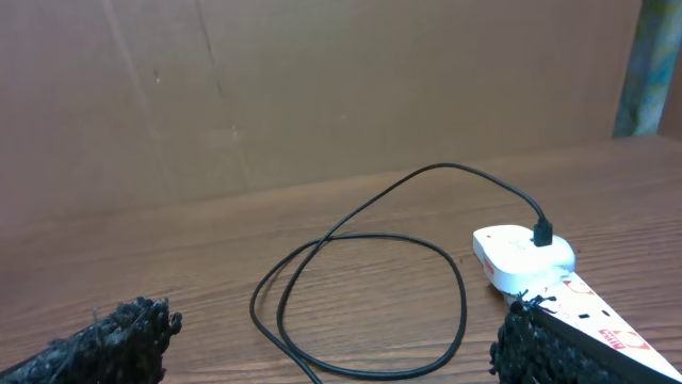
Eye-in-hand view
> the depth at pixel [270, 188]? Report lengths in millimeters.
649 millimeters
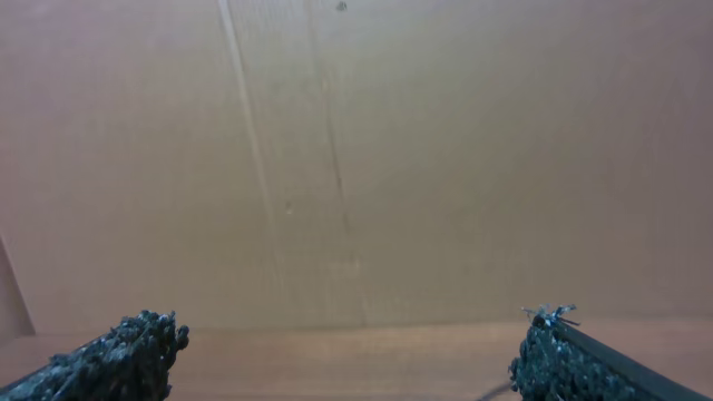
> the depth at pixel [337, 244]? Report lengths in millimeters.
624 millimeters
